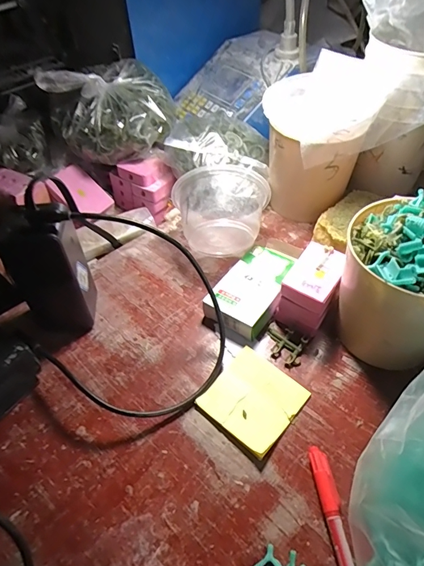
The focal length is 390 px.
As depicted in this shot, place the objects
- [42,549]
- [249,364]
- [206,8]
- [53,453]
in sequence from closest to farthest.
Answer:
1. [42,549]
2. [53,453]
3. [249,364]
4. [206,8]

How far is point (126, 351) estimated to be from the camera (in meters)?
0.390

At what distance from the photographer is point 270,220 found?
512 millimetres

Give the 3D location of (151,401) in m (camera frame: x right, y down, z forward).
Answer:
(-0.056, 0.108, 0.356)

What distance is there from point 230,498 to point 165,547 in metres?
0.057

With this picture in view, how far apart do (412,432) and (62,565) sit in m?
0.254

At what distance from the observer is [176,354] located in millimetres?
387

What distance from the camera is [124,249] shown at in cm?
48.4

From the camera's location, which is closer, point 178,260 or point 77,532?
point 77,532

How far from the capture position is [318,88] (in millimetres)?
471

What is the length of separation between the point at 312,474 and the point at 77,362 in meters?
0.236

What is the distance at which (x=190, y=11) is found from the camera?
22.57 inches

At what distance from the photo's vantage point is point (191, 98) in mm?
611

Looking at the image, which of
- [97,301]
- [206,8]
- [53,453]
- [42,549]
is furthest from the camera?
[206,8]

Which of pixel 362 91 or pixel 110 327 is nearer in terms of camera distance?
pixel 110 327

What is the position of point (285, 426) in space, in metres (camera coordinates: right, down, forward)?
(0.063, 0.124, 0.335)

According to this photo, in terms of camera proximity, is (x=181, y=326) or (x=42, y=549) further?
(x=181, y=326)

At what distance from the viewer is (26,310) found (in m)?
0.422

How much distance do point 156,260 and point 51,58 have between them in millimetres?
403

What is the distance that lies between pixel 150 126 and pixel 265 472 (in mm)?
413

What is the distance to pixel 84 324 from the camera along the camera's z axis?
40.1cm

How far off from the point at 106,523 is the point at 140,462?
48 mm

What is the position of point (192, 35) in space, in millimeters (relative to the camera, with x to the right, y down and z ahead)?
(-30, -377, 594)
